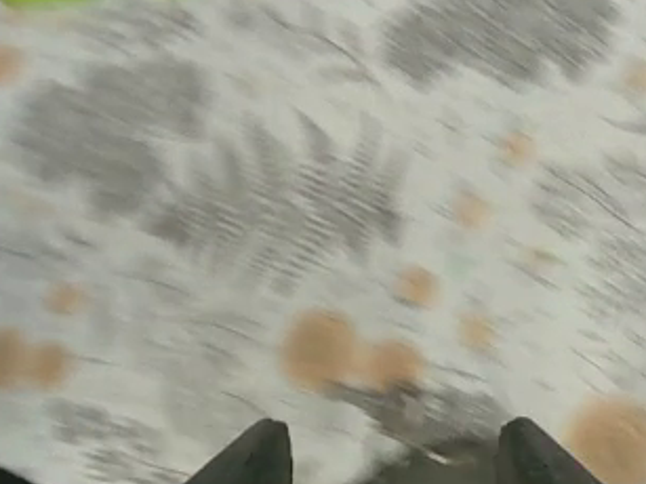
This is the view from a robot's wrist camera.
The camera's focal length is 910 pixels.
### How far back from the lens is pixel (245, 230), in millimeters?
Approx. 475 mm

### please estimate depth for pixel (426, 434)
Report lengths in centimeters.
Approx. 39.1 cm

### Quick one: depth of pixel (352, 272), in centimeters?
Approx. 43.5 cm

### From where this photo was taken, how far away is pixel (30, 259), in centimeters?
Approx. 54.9 cm

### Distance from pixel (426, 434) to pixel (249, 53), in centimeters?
Approx. 23.6 cm

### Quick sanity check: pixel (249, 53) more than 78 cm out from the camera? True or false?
False

